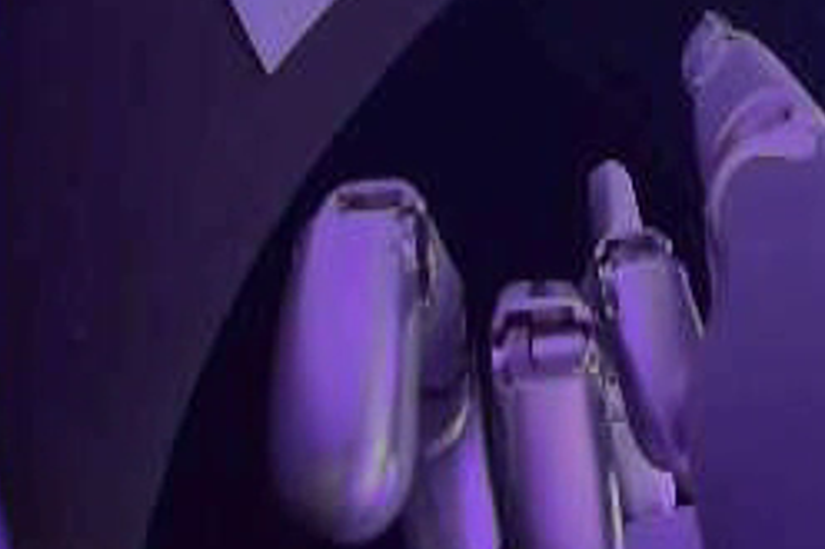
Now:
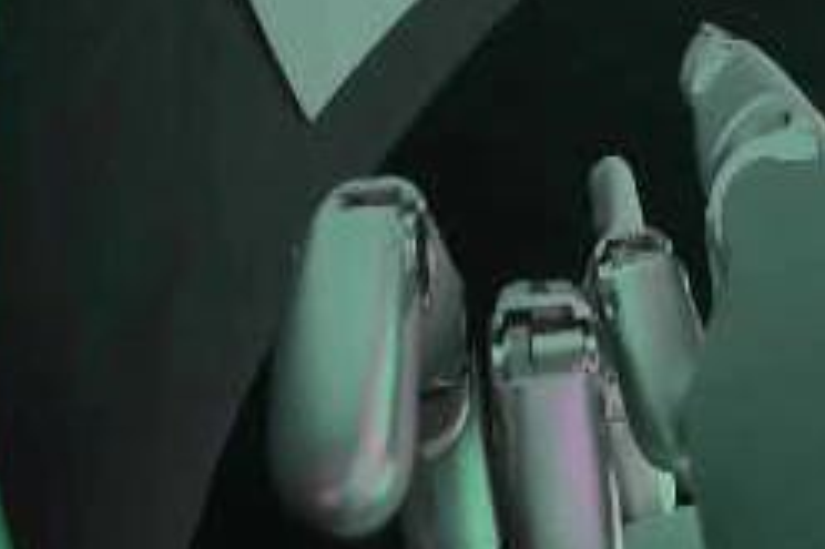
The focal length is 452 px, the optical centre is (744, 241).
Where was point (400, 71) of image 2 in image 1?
[366, 26]
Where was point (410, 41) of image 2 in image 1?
out of view
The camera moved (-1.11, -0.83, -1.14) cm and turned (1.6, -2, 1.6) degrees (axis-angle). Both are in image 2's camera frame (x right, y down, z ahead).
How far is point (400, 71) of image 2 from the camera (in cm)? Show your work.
In image 1: (366, 26)
Lens distortion: too large to triangulate
Estimated depth ≈ 24.4 cm
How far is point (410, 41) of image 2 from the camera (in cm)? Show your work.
In image 1: out of view, so can't triangulate
Estimated depth ≈ 23.7 cm
